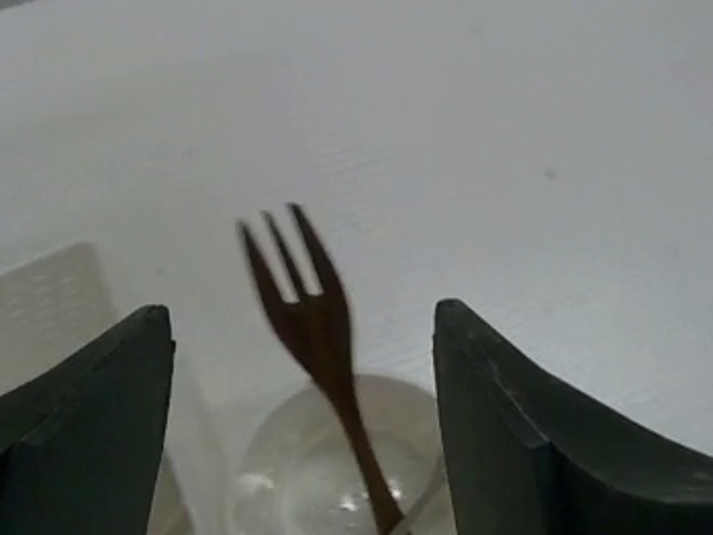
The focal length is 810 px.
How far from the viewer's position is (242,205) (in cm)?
35.2

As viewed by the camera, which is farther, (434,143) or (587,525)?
(434,143)

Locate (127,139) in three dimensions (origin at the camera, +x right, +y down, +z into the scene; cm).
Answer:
(-10.5, -5.9, 36.4)

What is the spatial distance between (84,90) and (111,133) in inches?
1.11

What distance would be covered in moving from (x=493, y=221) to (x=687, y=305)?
0.085 metres

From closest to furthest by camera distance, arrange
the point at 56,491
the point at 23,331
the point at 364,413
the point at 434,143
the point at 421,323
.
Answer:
1. the point at 56,491
2. the point at 364,413
3. the point at 23,331
4. the point at 421,323
5. the point at 434,143

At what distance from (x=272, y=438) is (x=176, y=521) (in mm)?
80

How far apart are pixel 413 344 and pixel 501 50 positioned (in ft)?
0.488

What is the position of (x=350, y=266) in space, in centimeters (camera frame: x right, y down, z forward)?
(-0.3, -0.1, 34.1)

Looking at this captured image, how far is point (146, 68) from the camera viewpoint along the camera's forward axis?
37.7 centimetres

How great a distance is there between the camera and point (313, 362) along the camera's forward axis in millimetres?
234

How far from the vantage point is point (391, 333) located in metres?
0.331

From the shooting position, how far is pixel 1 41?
383 millimetres

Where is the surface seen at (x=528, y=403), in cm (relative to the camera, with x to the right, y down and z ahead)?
(2.0, 1.6, 9.6)

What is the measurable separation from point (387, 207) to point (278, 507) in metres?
0.132

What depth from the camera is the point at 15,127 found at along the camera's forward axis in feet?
1.203

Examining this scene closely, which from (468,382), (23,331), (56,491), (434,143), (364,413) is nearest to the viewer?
(56,491)

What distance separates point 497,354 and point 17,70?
33.8 cm

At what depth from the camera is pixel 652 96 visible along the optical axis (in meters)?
0.368

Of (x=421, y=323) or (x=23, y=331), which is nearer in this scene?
(x=23, y=331)

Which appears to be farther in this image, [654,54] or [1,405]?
[654,54]

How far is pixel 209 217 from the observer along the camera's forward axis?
35.0 centimetres

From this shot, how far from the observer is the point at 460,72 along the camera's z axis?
1.227ft
